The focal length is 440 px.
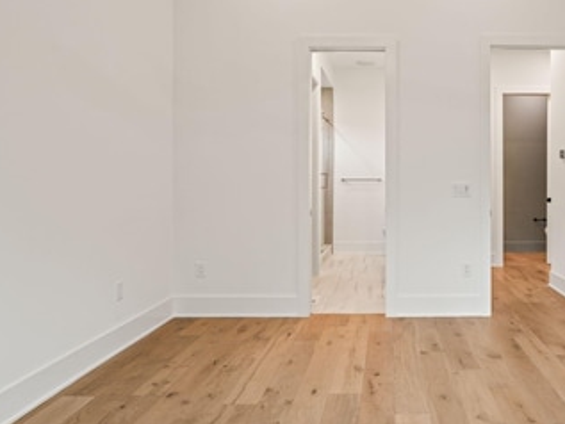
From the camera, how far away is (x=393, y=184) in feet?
10.7

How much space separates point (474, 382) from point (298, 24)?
9.07 feet

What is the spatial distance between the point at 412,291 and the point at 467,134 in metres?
1.28

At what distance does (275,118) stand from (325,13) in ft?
2.96

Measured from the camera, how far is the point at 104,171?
2909mm

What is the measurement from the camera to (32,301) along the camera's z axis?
8.06 ft

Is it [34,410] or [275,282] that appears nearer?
[34,410]

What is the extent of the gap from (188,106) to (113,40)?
0.78 metres

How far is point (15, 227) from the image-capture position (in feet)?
7.67

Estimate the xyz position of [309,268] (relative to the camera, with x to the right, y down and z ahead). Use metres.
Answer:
(0.25, 0.42, 3.49)

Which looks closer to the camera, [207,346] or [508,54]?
[207,346]

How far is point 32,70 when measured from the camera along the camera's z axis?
2380mm

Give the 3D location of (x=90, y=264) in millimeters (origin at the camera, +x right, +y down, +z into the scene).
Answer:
(-996, 273, 2831)

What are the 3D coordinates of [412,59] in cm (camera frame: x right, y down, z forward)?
(101, -118, 319)

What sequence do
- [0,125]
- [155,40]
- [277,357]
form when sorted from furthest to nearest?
1. [155,40]
2. [277,357]
3. [0,125]

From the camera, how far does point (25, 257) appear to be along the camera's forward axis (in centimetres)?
240

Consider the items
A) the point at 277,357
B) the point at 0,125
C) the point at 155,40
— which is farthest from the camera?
the point at 155,40

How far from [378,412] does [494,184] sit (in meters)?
3.74

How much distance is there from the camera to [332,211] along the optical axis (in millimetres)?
6535

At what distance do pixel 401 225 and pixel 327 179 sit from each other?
3.06 metres

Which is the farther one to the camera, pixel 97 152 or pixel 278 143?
pixel 278 143

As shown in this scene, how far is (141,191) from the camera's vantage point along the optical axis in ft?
10.8

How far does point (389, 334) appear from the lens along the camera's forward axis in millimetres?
3008
